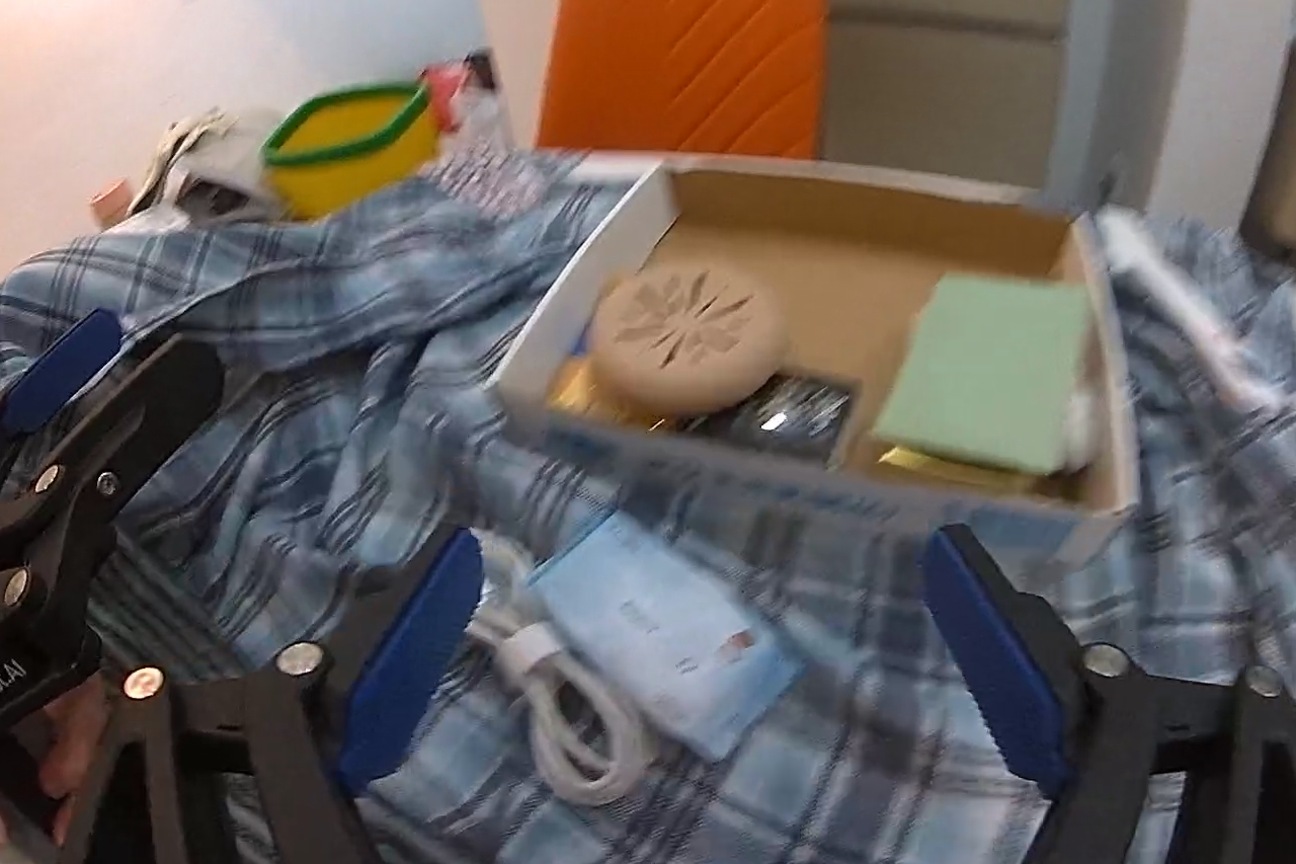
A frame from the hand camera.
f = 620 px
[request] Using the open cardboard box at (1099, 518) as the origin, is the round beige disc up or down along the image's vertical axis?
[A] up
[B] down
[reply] A
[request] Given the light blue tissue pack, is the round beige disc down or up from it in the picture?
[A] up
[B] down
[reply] A
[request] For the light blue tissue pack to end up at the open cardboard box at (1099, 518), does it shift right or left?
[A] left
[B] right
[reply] B
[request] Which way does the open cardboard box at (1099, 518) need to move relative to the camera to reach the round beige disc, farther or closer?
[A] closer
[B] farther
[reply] B
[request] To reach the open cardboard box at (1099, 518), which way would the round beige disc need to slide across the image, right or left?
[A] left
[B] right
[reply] B
